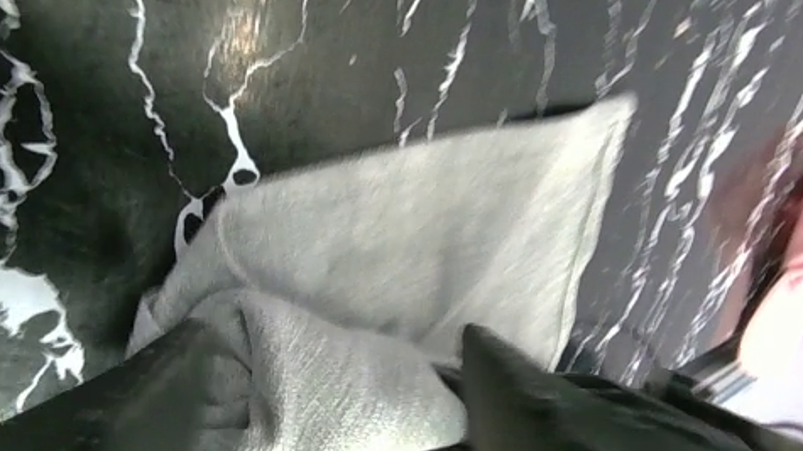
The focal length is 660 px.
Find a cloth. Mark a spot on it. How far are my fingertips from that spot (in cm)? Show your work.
Where the fingertips would meet: at (335, 331), depth ≈ 14.9 cm
Cloth: at (338, 274), depth ≈ 21.4 cm
Ahead = object depth - fingertip depth = 21.4 - 14.9 = 6.5 cm
Right of the fingertips ≈ 0.0 cm
Down from the fingertips ≈ -1.0 cm
Total distance = sqrt(ahead^2 + right^2 + down^2) = sqrt(6.5^2 + 0.0^2 + (-1.0)^2) = 6.6 cm
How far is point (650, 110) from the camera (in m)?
0.31
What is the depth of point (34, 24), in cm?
12.6
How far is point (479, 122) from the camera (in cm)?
22.8
